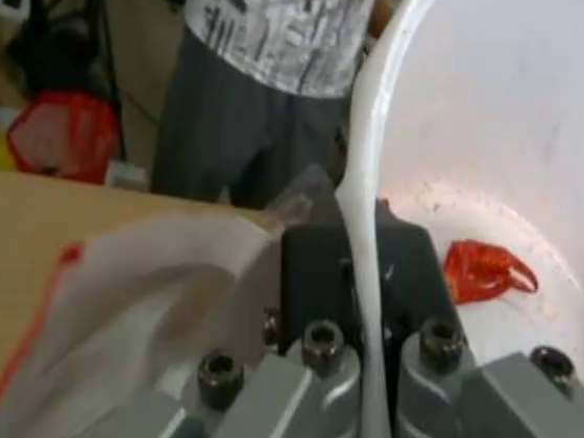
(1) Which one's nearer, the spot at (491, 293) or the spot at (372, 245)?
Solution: the spot at (372, 245)
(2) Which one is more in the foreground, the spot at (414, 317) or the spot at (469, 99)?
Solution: the spot at (414, 317)
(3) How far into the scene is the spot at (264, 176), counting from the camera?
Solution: 98.5 cm
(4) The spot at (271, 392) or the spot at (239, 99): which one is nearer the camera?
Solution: the spot at (271, 392)
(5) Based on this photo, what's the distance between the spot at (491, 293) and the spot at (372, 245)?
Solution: 12.4 cm
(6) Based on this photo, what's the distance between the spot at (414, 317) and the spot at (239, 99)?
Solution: 77.9 cm
